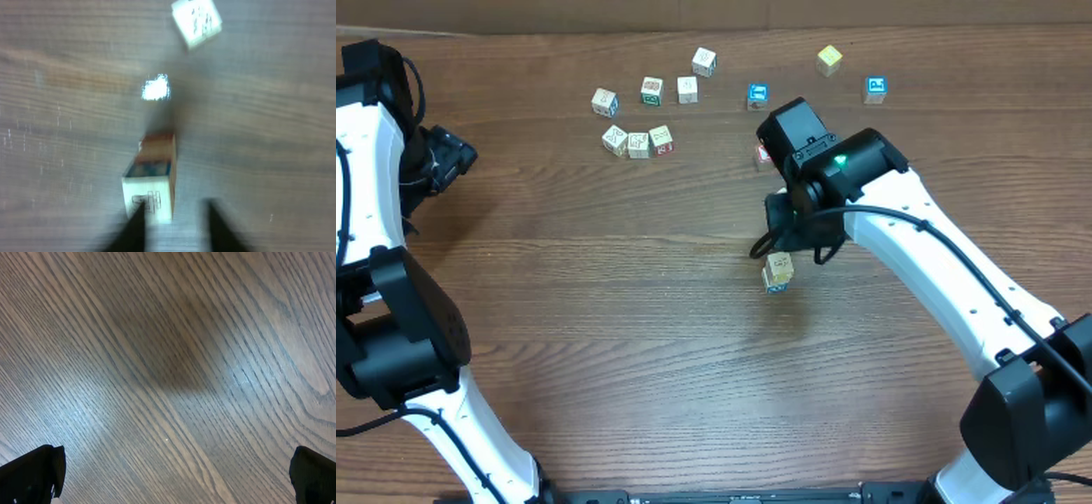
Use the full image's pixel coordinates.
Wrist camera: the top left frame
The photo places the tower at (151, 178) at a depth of 13.9 centimetres.
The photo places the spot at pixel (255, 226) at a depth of 24.2 centimetres.
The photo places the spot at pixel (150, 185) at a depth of 13.8 centimetres.
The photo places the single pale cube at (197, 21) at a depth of 17.2 centimetres.
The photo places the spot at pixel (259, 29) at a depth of 19.7 centimetres.
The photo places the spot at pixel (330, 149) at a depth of 21.5 centimetres.
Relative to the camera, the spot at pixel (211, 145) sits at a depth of 22.5 centimetres.
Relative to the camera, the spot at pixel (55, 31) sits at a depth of 21.4 centimetres.
